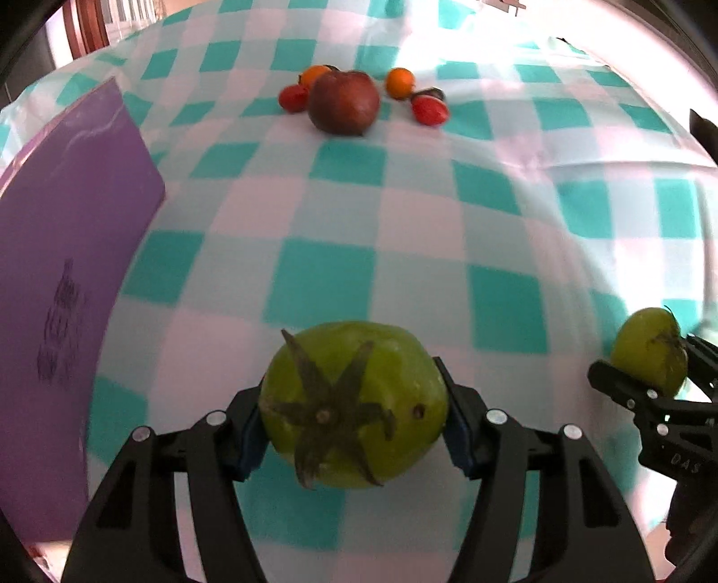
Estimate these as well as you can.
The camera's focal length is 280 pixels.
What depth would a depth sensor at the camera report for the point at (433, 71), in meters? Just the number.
0.269
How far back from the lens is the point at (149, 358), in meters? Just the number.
0.125
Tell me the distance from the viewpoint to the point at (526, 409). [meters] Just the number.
0.124
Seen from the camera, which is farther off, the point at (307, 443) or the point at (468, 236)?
point at (468, 236)
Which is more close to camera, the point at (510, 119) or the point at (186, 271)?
point at (186, 271)
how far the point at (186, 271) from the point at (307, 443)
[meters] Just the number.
0.140
